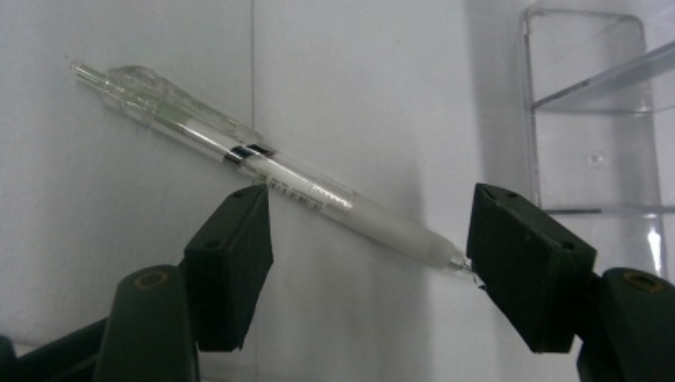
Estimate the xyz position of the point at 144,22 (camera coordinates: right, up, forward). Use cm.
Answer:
(-6.6, 5.7, 12.0)

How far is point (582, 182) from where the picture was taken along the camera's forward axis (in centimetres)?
14.0

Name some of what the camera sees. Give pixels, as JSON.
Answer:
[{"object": "clear pen", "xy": [271, 169]}]

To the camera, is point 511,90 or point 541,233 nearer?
point 541,233

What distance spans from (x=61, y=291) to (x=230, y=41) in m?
0.098

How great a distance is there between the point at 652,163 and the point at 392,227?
0.115 m

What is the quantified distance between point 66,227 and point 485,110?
0.498 ft

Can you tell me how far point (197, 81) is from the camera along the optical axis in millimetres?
122

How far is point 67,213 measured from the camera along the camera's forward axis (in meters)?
0.113

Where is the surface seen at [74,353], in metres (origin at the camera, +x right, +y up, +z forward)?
(-0.043, -0.027, 0.058)

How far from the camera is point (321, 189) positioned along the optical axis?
124 millimetres

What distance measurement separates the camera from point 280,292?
0.398 ft

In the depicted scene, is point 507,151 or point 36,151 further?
point 507,151

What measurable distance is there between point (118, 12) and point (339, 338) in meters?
0.134

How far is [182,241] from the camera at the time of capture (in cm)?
11.8

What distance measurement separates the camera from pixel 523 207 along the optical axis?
82mm

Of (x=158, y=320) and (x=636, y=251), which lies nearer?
(x=158, y=320)

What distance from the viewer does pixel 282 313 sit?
0.397 ft
